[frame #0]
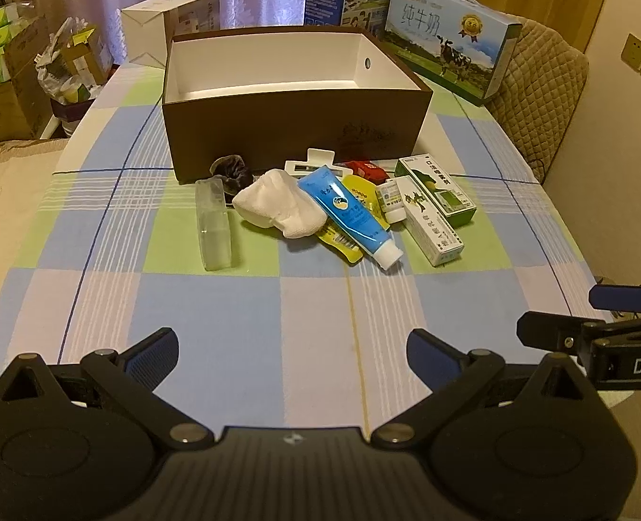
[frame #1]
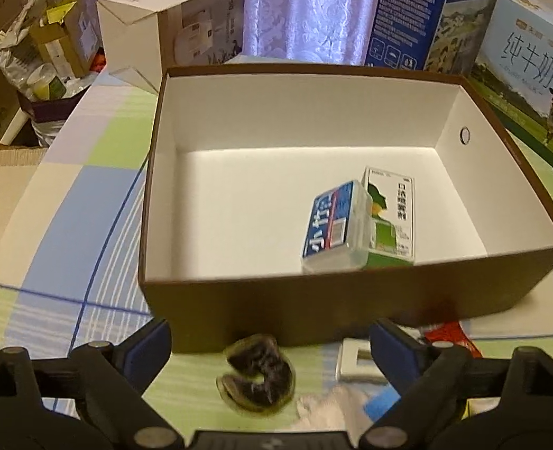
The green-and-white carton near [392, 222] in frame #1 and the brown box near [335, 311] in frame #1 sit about 14 cm from each other.
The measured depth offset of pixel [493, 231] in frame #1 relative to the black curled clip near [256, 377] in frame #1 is 11 cm.
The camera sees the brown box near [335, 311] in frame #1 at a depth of 28 cm.
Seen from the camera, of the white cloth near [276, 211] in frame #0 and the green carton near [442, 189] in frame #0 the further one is the green carton.
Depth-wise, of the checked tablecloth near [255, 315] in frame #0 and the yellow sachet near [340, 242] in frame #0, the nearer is the checked tablecloth.
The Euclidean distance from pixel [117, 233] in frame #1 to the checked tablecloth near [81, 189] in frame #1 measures 8 cm.
